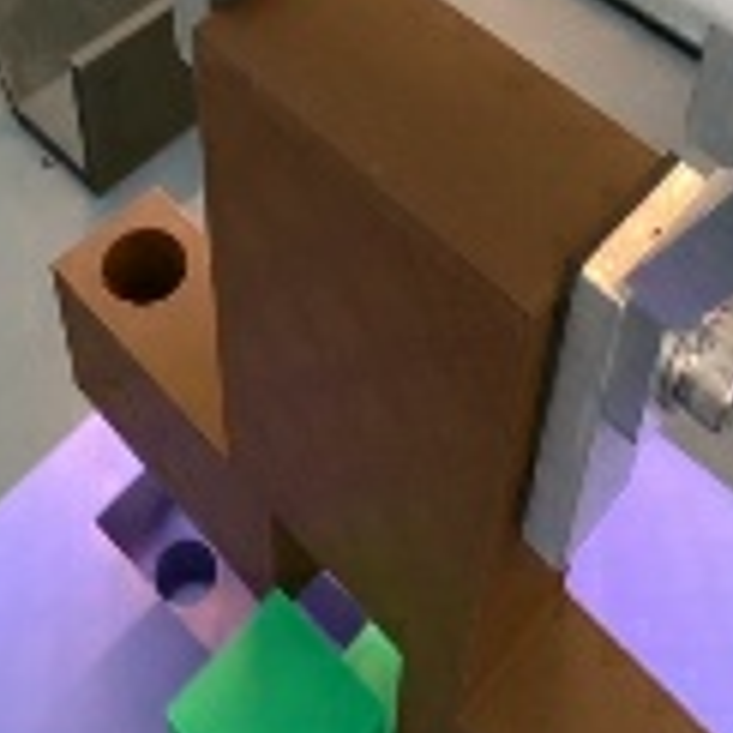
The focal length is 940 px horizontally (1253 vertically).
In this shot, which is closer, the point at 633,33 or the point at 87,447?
the point at 87,447

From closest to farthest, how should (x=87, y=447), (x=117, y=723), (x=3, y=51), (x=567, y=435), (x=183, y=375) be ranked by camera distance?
(x=567, y=435), (x=183, y=375), (x=117, y=723), (x=87, y=447), (x=3, y=51)

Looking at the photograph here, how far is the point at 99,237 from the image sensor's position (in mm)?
224

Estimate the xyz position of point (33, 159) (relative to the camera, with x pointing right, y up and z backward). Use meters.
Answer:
(-0.150, 0.069, -0.430)

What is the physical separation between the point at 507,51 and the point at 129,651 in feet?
0.510

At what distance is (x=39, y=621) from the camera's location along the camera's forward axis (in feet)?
0.790

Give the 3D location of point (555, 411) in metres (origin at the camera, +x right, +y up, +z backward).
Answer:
(0.025, -0.005, -0.125)

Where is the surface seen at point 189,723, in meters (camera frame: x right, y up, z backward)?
(-0.033, -0.050, -0.170)

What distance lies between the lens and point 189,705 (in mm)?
172

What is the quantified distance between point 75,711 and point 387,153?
0.153m

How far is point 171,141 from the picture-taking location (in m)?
0.441

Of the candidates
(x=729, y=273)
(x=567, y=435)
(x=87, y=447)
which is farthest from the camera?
(x=87, y=447)

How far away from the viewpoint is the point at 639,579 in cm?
26.0

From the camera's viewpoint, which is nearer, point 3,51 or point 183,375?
point 183,375

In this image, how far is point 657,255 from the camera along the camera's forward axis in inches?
4.22

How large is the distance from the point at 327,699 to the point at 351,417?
0.159 feet

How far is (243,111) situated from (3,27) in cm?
34.2

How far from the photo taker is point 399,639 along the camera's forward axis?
16.7cm

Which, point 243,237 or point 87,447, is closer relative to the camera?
point 243,237

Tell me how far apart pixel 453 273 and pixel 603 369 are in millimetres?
20

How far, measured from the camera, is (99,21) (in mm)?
465

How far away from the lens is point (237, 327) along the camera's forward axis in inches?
6.53
